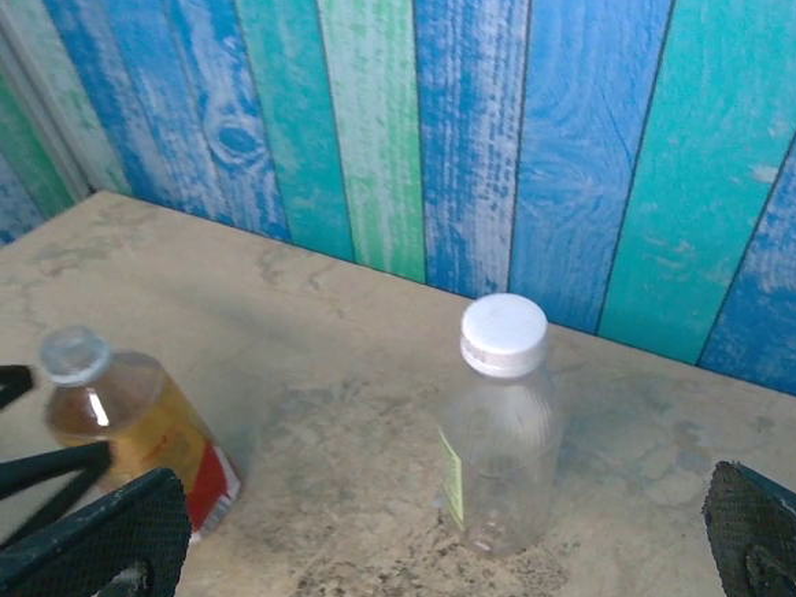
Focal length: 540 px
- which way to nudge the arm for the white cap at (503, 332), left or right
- Looks like right.
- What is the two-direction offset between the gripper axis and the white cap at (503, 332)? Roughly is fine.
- Shift 3 centimetres right and 5 centimetres down.
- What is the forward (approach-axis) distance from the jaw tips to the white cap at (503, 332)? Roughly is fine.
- Estimated 14 centimetres.
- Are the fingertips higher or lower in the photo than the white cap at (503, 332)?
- The fingertips are lower in the photo.
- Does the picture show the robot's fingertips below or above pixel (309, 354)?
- The robot's fingertips appear below pixel (309, 354) in the picture.
